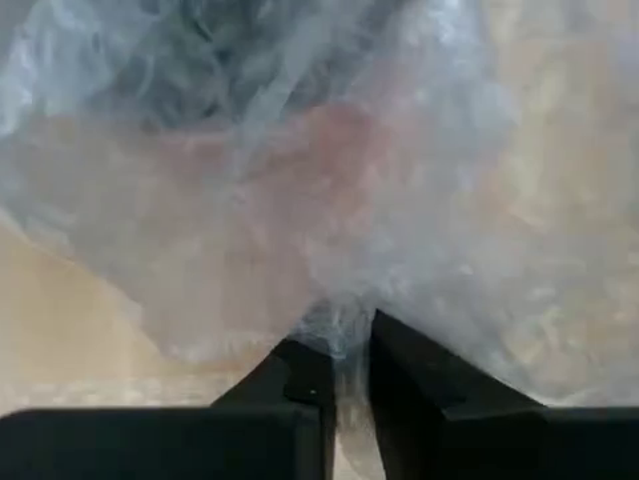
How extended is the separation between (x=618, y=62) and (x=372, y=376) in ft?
0.678

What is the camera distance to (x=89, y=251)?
0.648 ft

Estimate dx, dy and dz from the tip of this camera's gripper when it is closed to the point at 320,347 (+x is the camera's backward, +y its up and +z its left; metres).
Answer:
(0.033, 0.001, 0.008)

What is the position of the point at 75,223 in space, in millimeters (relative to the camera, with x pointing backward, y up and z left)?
(-197, 8, 113)

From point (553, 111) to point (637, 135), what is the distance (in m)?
0.040

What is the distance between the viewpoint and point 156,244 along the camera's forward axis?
0.639ft

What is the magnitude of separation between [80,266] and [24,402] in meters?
0.066

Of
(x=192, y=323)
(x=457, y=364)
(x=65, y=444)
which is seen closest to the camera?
(x=65, y=444)

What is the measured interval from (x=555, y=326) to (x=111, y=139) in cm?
22.3

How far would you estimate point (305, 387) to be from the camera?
6.3cm

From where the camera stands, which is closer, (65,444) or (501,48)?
(65,444)

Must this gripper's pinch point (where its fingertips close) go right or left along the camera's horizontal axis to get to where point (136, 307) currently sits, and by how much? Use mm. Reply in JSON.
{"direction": "left", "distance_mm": 93}

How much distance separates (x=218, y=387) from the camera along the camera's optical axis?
0.193 m

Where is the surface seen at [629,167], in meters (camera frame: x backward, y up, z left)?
(-0.205, 0.034, -0.146)

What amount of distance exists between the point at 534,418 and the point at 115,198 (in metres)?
0.199

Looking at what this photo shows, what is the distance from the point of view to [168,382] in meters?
0.193

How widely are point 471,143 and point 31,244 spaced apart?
213 millimetres

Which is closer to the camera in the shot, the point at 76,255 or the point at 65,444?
the point at 65,444

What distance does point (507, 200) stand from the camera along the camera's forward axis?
207 millimetres

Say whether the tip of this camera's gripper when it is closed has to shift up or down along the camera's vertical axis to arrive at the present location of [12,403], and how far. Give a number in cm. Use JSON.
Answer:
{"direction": "down", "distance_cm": 5.4}

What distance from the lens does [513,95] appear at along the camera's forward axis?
0.206m

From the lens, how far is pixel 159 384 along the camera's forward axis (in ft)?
0.632

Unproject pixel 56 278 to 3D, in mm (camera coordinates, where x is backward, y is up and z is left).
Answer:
(-197, -18, 123)

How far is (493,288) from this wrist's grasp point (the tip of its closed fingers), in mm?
117

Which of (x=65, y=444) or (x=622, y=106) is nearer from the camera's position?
(x=65, y=444)

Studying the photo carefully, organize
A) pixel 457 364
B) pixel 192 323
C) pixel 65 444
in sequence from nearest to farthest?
pixel 65 444 → pixel 457 364 → pixel 192 323

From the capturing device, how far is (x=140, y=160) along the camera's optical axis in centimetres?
19.6
